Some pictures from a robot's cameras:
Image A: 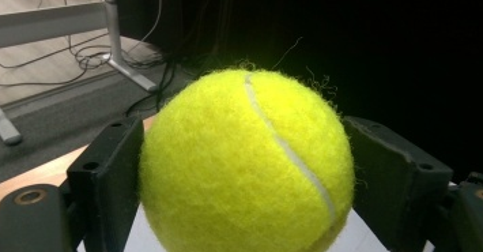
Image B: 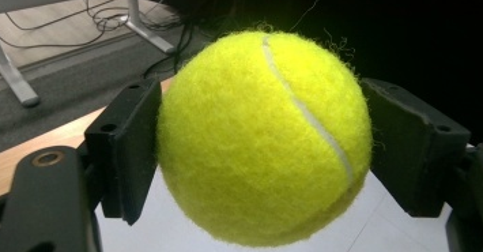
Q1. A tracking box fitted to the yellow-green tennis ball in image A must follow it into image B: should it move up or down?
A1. up

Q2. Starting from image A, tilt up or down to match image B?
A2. down

